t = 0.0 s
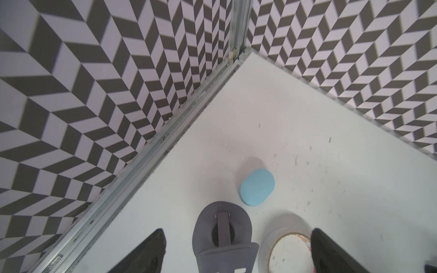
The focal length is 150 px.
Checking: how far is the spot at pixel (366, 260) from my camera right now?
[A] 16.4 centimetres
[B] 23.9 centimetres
B
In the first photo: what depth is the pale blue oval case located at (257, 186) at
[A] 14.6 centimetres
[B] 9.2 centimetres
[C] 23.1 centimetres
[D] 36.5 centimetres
C
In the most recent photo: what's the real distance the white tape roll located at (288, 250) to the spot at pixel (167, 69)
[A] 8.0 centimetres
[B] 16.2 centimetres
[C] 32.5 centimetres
C
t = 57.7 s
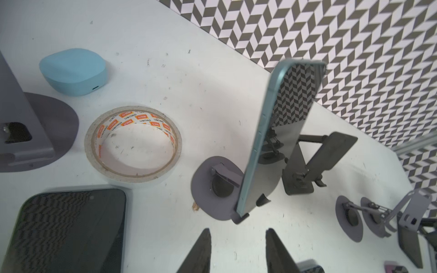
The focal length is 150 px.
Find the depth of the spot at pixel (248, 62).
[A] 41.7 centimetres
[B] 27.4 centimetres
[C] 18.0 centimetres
A
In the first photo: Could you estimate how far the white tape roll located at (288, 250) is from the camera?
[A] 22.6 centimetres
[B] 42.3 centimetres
A
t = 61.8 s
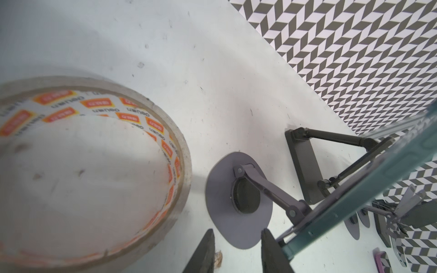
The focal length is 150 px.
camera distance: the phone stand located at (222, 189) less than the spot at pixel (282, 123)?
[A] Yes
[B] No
A
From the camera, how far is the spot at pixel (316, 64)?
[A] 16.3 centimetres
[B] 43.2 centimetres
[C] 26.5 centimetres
B
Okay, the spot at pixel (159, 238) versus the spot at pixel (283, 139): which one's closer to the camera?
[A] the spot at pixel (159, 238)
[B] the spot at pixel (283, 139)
A
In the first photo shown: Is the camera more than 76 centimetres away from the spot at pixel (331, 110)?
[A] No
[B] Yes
A
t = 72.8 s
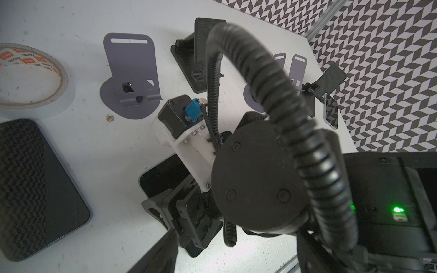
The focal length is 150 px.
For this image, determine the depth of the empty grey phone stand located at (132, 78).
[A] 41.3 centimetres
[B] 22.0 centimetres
B
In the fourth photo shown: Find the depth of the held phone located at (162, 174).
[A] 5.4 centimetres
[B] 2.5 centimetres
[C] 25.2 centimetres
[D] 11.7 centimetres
C
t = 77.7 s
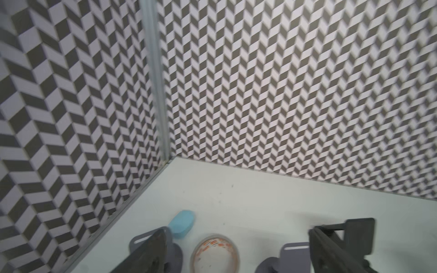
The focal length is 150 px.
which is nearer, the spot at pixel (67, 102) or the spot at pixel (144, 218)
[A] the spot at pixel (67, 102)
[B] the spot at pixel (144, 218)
A
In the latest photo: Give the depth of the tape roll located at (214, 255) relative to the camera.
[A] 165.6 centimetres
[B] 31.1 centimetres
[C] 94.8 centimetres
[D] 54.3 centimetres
B
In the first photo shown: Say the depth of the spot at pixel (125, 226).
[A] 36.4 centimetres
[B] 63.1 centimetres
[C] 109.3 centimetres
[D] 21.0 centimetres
D
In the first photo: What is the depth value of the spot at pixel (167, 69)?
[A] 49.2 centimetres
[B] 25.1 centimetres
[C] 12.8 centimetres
B
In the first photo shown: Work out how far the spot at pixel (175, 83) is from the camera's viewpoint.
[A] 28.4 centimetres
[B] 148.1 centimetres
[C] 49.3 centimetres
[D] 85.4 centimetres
A
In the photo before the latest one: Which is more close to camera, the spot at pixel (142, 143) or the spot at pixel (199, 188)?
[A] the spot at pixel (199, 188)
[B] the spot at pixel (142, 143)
A
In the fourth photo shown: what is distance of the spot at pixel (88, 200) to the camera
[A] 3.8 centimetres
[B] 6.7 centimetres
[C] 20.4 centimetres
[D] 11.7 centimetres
C
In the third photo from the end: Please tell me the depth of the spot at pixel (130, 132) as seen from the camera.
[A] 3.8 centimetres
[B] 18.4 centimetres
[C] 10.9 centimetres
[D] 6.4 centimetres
C
